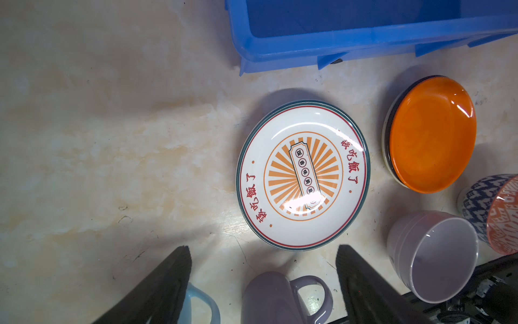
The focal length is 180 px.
1. In which horizontal direction in the image must the orange-sunburst white plate at [303, 177] be moved to line up with the gripper?
left
2. Looking through the camera, how would the orange-sunburst white plate at [303, 177] have to move, left/right, up/down and forward/back, to end up at the lavender mug at [272, 303]? Answer in inches.
left 1.8, then down 5.3, then back 1.5
